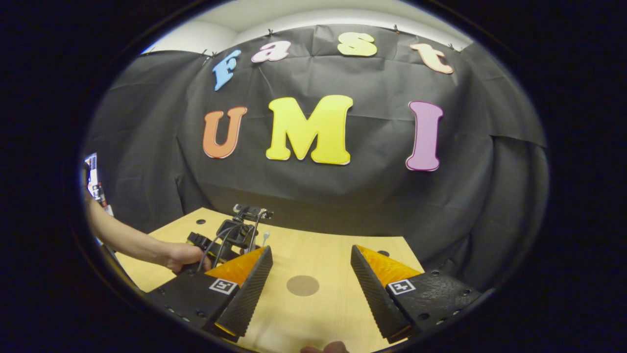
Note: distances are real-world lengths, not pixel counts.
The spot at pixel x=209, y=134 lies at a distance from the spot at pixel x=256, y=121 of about 34.7 centimeters.
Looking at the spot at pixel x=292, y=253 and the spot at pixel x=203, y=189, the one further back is the spot at pixel x=203, y=189.
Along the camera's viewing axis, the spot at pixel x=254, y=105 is 63.5 centimeters out.
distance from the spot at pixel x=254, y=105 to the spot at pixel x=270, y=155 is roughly 31.1 centimeters
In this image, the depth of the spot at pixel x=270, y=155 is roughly 63.0 centimeters.
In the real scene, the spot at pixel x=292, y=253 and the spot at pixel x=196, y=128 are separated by 97.9 centimeters, point to point.
